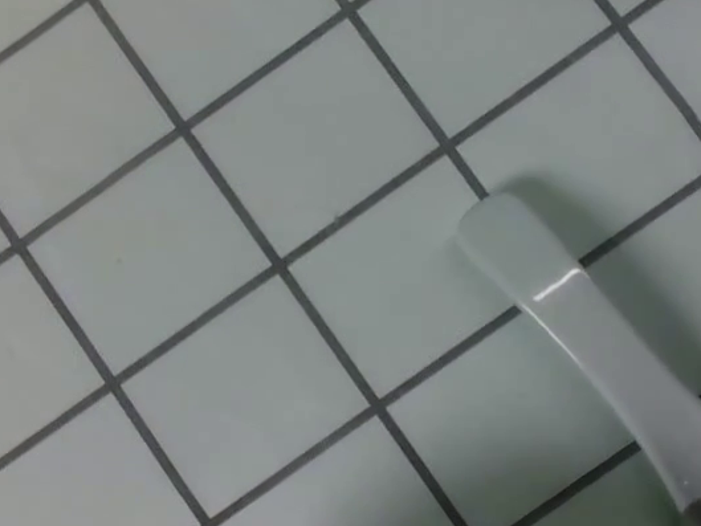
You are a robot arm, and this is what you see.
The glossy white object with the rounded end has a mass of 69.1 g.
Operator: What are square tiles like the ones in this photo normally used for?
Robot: They are normally used to cover floors, walls or countertops.
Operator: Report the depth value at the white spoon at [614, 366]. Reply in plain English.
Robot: It's 264 millimetres away.
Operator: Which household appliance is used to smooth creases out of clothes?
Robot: An iron
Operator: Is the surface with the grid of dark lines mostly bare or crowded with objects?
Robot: Mostly bare
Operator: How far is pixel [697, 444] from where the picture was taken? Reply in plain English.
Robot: It's about 262 millimetres away.
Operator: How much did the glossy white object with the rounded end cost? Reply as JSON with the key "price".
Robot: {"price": "can't tell from the photo"}
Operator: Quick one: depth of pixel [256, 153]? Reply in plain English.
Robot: About 276 millimetres from the camera.
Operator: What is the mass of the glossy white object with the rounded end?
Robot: Its mass is 69.1 g.
